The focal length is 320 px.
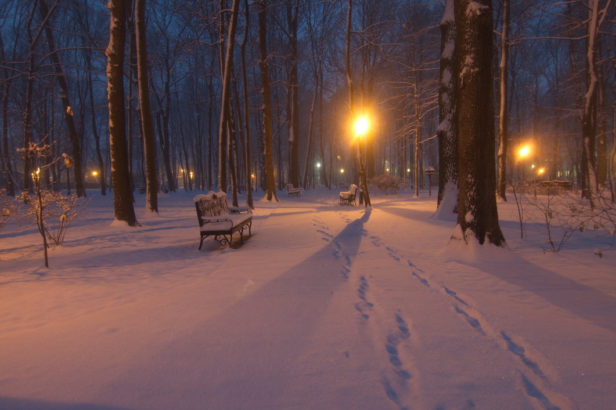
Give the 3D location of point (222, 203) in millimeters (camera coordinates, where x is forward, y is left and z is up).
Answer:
(8955, 2406, 41)

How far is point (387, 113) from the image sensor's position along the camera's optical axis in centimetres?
3735

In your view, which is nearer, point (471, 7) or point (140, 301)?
point (140, 301)

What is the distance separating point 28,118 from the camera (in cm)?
1433

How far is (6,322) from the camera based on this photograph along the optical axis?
3.28 meters

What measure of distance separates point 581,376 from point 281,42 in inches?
976

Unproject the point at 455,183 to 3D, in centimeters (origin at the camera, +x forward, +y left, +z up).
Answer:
(958, -424, 63)

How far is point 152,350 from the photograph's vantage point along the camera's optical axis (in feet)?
8.84

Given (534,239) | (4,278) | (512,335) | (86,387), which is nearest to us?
(86,387)

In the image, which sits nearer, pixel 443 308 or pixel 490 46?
pixel 443 308

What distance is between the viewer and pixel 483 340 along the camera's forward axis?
2891mm

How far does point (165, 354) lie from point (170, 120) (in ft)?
135

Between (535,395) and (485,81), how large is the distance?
15.6 feet

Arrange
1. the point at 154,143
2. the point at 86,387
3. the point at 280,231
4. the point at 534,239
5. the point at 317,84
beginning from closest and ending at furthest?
the point at 86,387 → the point at 534,239 → the point at 280,231 → the point at 154,143 → the point at 317,84

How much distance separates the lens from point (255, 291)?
163 inches

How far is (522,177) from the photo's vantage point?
107 feet

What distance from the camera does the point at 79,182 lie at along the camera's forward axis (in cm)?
1978

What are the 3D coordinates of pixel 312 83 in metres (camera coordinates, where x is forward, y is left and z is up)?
(34.12, -0.43, 12.96)

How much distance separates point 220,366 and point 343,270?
9.66 feet

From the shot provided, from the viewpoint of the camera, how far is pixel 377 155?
50.3 metres

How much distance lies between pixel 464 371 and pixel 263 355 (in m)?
1.50

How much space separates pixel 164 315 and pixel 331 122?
3884cm

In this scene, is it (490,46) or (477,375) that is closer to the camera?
(477,375)
